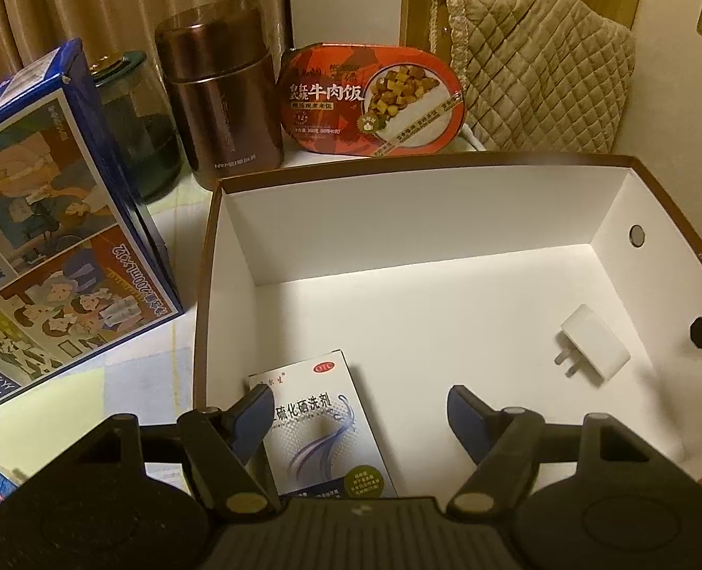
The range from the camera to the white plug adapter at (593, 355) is 23.8 centimetres.
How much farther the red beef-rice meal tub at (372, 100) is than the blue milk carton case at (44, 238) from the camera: 20.0 centimetres.
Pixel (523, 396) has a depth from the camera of 26.4 centimetres.
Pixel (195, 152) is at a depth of 37.3 centimetres.
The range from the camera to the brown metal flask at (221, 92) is 32.3 centimetres.
